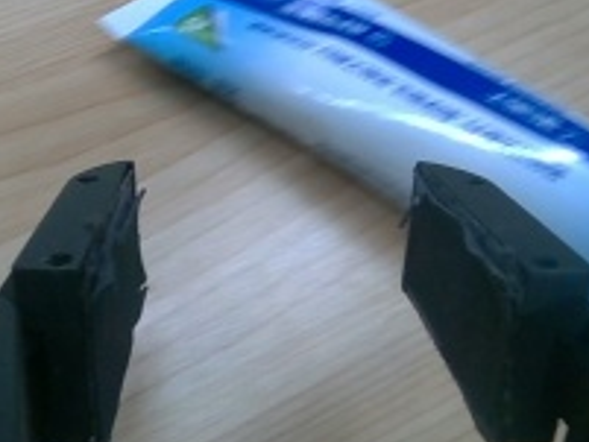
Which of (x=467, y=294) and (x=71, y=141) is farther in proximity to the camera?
(x=71, y=141)

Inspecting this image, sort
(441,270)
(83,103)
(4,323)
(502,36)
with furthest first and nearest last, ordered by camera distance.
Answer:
(502,36), (83,103), (441,270), (4,323)

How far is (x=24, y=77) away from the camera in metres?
0.16

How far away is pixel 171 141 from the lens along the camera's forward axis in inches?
6.27

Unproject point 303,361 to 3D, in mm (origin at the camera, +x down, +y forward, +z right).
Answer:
(31, 140, 2)

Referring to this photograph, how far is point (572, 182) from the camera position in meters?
0.14

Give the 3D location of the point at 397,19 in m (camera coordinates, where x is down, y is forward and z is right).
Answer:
(-0.050, 0.160, 0.025)

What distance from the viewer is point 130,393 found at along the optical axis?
13.0 centimetres

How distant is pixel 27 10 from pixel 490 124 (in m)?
0.12

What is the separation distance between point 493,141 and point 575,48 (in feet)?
0.27

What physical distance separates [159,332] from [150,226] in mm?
26

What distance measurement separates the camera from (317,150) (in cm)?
15.4

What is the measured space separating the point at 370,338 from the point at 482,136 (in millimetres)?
50

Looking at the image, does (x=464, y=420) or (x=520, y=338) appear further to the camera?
(x=464, y=420)

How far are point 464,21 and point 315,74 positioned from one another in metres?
0.07

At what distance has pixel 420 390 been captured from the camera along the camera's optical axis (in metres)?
0.14

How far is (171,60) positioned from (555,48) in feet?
0.38

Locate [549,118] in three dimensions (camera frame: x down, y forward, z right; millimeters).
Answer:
(-22, 142, 54)

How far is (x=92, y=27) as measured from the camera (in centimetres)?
17.1

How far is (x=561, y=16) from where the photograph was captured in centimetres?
20.6

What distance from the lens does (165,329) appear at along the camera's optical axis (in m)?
0.14

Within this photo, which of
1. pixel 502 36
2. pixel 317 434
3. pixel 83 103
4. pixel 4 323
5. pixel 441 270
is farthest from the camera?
pixel 502 36
